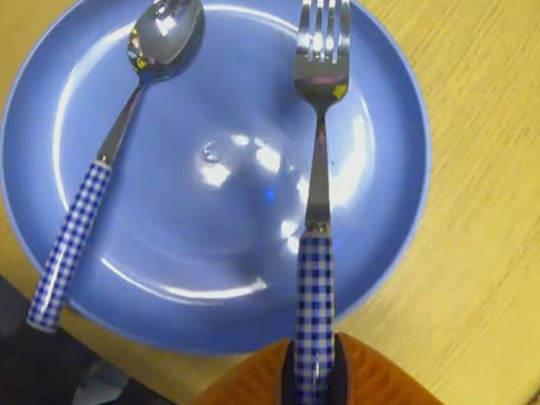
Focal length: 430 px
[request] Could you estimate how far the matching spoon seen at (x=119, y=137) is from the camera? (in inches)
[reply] 7.6 in
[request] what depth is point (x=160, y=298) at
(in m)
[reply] 0.204 m
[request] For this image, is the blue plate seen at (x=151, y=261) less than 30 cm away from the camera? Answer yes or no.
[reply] Yes
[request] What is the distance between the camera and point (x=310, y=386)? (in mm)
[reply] 120 mm
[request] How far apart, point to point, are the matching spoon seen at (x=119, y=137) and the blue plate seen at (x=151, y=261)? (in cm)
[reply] 7.1 cm
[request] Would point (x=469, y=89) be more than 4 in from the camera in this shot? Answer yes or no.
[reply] Yes
